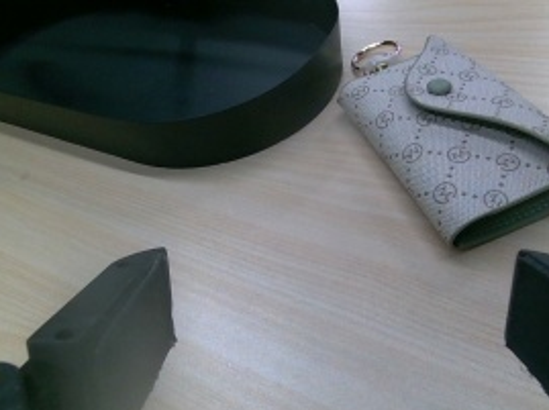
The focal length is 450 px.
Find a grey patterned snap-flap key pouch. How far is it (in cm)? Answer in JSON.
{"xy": [490, 166], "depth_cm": 16.6}
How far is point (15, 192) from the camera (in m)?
0.238
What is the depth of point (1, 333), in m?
0.182
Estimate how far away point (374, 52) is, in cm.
26.0
